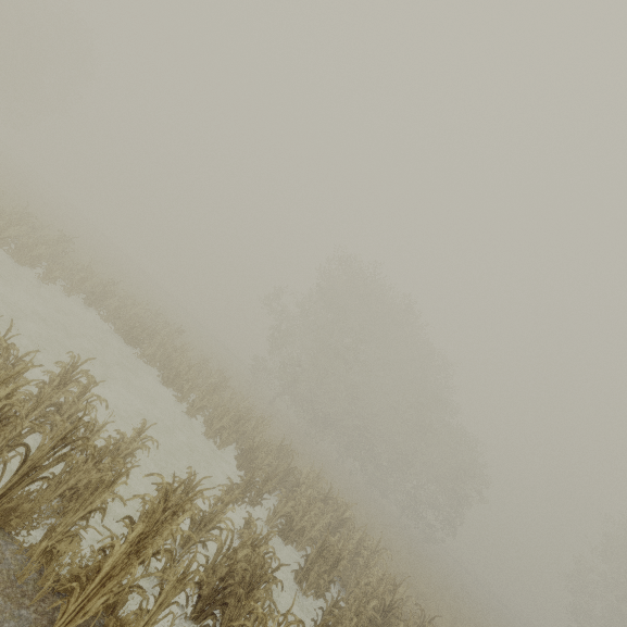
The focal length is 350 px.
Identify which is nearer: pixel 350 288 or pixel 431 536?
pixel 350 288

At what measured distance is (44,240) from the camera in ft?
49.1

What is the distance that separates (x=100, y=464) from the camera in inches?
219

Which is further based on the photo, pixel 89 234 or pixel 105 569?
pixel 89 234

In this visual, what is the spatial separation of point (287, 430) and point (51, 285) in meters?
20.1

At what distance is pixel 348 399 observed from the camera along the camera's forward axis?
1300 inches

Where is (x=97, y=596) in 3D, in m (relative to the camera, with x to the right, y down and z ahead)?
(-2.44, 3.21, 3.80)

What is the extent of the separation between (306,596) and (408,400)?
26.8m

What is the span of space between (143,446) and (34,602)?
427cm

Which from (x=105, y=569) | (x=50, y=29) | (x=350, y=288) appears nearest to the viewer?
(x=105, y=569)

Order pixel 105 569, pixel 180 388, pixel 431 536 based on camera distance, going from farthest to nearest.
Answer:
pixel 431 536 → pixel 180 388 → pixel 105 569

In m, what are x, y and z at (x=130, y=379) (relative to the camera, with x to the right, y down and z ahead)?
(-7.81, 2.88, 14.71)

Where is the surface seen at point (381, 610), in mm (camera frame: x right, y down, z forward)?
(1905, 8234, 9389)

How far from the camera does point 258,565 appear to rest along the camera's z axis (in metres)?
6.43

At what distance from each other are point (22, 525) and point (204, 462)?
8757mm

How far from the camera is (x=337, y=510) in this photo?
14.0 metres

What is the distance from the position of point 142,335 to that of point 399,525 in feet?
105

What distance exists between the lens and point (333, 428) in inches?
1240

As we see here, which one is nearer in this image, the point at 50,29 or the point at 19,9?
the point at 19,9

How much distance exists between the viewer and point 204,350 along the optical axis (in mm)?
32954
